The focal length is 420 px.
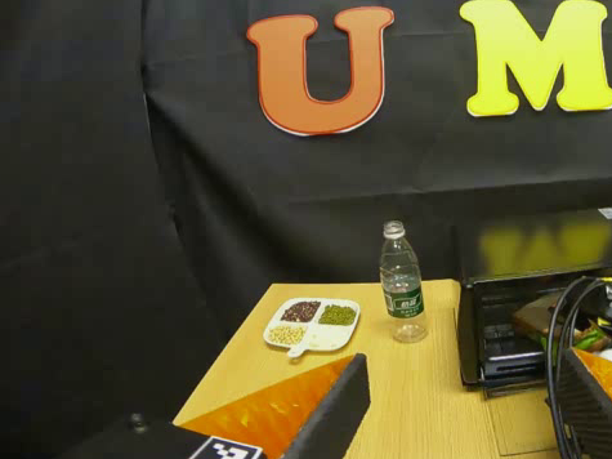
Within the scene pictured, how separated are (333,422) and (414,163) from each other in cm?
72.4

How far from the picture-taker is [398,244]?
0.576 m

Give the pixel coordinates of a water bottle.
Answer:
(401, 298)

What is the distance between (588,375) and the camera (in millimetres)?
104

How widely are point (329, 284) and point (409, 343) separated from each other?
0.264 meters

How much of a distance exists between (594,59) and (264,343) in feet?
2.880

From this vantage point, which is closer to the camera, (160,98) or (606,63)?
(606,63)

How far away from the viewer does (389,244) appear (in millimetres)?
581

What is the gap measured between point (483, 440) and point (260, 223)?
0.653 metres

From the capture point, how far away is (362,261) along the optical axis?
87.1 cm

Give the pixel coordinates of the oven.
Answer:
(553, 277)

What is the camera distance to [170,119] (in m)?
0.860

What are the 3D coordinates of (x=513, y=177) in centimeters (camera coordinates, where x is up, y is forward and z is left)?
(11.4, 72.2, -40.2)

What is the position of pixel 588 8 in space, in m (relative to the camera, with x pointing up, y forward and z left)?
(0.518, 0.572, -0.532)

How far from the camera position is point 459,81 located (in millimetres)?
704

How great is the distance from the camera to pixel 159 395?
2.839ft

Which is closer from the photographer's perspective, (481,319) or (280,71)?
(481,319)

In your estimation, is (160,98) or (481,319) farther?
(160,98)

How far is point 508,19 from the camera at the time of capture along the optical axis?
63.2cm

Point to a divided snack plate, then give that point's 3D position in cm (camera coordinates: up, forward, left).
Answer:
(312, 325), at (-17.6, 66.4, -0.2)
